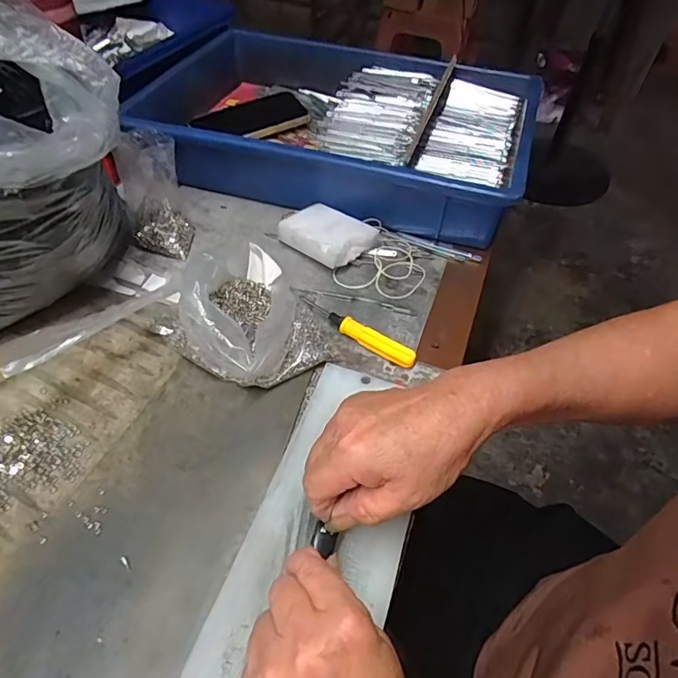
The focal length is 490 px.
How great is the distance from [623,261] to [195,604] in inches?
61.19

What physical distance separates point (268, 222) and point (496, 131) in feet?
0.916

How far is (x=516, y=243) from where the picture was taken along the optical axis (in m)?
1.518

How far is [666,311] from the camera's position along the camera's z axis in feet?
1.029

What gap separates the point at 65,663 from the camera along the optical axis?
265 mm

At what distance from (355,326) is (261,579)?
0.207 metres

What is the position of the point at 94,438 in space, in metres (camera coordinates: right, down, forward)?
(-0.175, 0.071, 0.351)

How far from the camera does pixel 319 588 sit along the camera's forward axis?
24.0cm

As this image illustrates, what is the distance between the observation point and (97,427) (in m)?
0.357

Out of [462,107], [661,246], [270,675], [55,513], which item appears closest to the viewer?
[270,675]

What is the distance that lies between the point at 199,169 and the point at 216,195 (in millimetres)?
32

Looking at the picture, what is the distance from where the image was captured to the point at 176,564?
0.981 ft

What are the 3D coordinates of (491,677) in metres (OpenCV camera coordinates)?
(0.100, 0.222, 0.321)

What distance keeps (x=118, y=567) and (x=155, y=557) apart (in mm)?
21

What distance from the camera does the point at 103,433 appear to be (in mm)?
354

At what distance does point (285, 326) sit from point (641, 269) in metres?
1.376

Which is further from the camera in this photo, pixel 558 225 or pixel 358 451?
pixel 558 225

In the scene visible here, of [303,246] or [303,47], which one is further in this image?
[303,47]

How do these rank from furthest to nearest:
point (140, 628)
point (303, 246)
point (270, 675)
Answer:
point (303, 246), point (140, 628), point (270, 675)

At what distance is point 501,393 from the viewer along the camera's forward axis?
26.9 centimetres

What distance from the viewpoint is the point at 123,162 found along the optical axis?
0.462 metres

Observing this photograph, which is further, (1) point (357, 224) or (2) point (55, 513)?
(1) point (357, 224)

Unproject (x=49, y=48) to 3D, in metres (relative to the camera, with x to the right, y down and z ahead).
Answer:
(-0.204, -0.204, 0.345)
